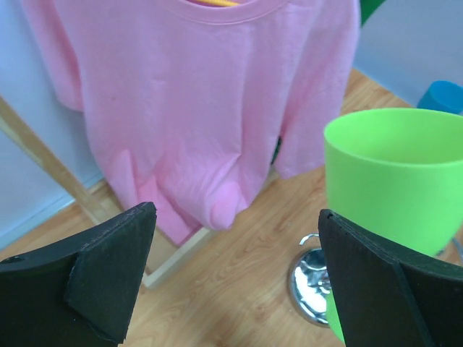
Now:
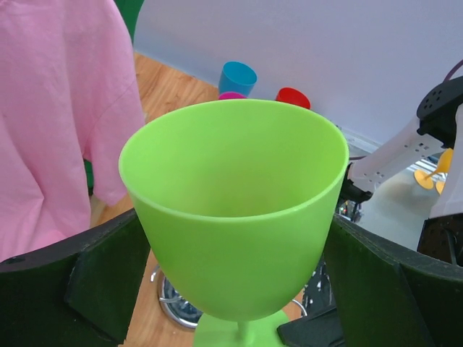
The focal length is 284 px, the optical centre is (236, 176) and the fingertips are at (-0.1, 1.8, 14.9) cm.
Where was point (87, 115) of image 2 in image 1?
[296, 97]
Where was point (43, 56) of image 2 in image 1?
[291, 43]
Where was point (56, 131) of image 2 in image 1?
[273, 103]
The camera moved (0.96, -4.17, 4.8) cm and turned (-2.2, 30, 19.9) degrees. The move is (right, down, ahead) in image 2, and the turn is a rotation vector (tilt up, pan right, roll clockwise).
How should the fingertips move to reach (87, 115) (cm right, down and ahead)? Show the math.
In image 1: (296, 97)
Lens distortion: small
Without the rotation = (296, 97) rotated by (2.2, -30, -19.9) degrees = (110, 91)
Parallax in y = 91 - 115 = -24 px
Pixels from centre = 91 - 176 = -85 px
Depth = (focal length * move down - pixels from centre * move ahead) / parallax = (284 * (-4.17) - (-85) * 4.8) / (-24) = (-1184.28 - (-408)) / (-24) = -776.28 / (-24) = 32.3 cm
Right of the camera ≈ -17.2 cm
Down from the camera ≈ -7.0 cm
Offset = (right, down, depth) - fingertips = (-17.2, -7.0, 32.3) - (-0.1, 1.8, 14.9) = (-17.1, -8.8, 17.4) cm
Would closing now pinch that exact spot? no
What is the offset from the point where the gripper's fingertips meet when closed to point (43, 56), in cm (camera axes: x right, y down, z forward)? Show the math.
In image 1: (291, 43)
Lens distortion: small, but the point shifts too little to triangulate reliably
Depth ≈ 23.5 cm
Right of the camera ≈ -16.2 cm
Down from the camera ≈ -10.1 cm
Offset = (right, down, depth) - fingertips = (-16.2, -10.1, 23.5) - (-0.1, 1.8, 14.9) = (-16.1, -11.9, 8.6) cm
Would closing now pinch that exact spot? no
